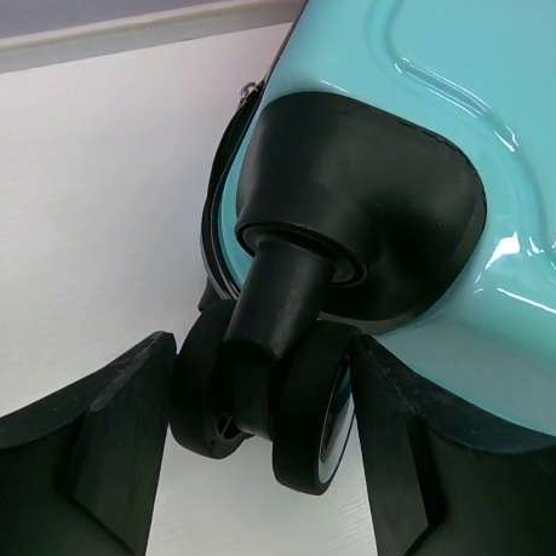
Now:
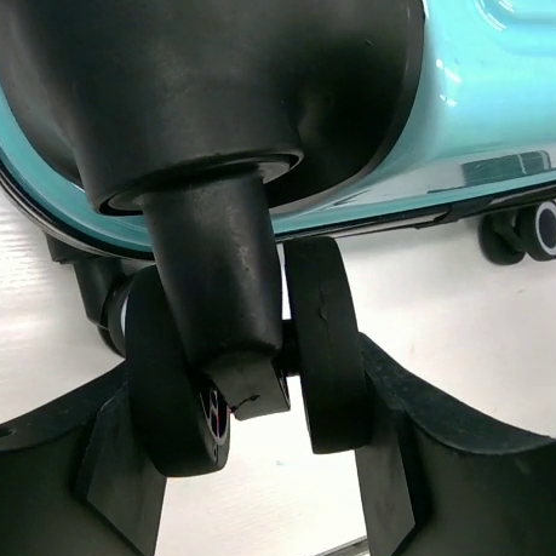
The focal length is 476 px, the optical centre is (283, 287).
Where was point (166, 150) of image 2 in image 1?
moved
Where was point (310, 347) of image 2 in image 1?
moved
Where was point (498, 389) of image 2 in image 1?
out of view
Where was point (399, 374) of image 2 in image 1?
on the gripper
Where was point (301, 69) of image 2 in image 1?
moved
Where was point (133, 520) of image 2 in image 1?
on the gripper
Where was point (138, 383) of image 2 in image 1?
on the gripper
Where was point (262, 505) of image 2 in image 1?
out of view
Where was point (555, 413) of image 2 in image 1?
out of view
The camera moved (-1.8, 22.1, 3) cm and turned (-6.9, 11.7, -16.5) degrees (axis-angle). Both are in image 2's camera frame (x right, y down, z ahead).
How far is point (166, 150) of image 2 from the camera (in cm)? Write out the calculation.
In image 1: it moved, so can't triangulate
Depth by eye ~ 7.2 cm
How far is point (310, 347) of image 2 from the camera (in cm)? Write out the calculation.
In image 1: it moved, so can't triangulate
Depth by eye ~ 9.7 cm
